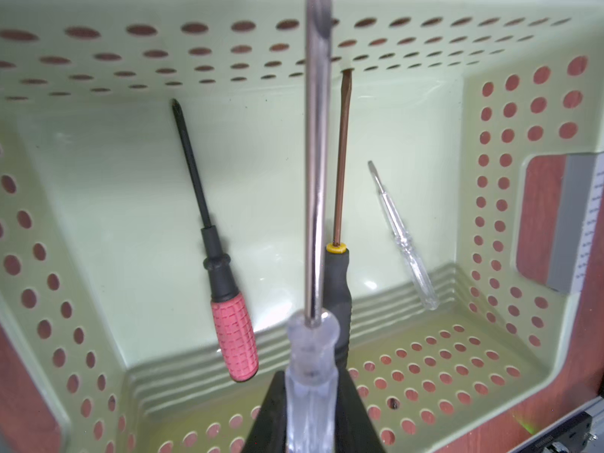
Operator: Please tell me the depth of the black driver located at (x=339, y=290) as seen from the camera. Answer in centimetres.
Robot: Roughly 17.3 centimetres.
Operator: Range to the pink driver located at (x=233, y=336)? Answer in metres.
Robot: Maybe 0.161 metres.
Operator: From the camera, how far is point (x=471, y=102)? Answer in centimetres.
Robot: Somewhere near 18.0 centimetres.
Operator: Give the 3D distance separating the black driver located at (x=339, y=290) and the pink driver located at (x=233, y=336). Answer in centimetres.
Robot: 7.3 centimetres
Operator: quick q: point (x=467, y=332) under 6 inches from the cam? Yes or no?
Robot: no
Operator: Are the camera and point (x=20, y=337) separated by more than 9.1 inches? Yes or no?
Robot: no
